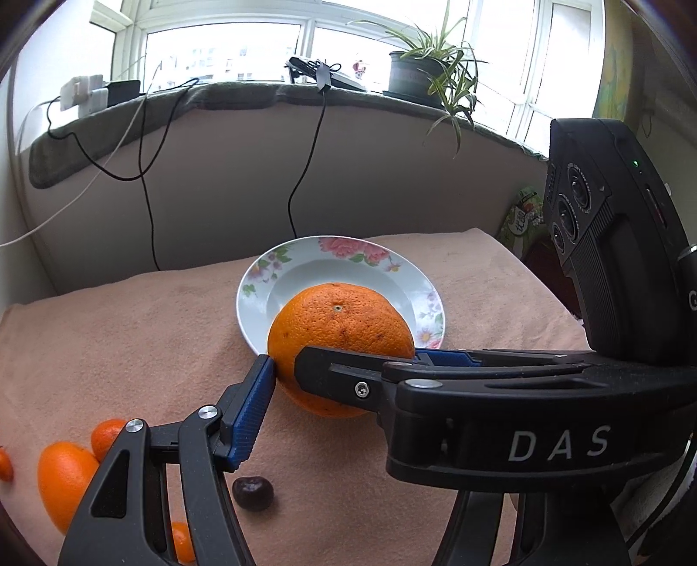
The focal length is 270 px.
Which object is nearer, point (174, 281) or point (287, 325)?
point (287, 325)

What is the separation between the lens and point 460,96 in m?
0.29

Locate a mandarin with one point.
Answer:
(106,436)

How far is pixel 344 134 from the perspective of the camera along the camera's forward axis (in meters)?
0.38

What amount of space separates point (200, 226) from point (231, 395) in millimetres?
366

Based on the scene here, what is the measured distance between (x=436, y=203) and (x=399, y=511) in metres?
0.58

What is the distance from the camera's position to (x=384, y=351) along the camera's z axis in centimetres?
11.0

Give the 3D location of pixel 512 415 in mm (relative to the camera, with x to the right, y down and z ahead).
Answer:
(29, 22, 36)

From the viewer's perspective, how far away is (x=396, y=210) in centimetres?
52.8

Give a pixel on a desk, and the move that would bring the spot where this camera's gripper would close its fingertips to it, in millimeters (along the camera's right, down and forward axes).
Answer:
[130,331], offset (-197, 3, 58)

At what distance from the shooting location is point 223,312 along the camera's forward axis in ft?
0.75

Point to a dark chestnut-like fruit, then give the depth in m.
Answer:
(253, 493), 0.114 m

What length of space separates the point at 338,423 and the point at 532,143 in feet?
7.12

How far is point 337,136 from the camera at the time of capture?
371mm

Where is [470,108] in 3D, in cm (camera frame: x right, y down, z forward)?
(19.0, -27.2, 30.0)

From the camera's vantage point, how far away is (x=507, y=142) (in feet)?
1.70

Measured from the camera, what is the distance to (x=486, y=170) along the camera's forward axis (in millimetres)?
557

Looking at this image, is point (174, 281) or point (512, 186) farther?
point (512, 186)

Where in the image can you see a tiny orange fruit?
[4,466]

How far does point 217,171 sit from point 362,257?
24.6 centimetres

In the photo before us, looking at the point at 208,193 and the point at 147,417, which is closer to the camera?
the point at 147,417
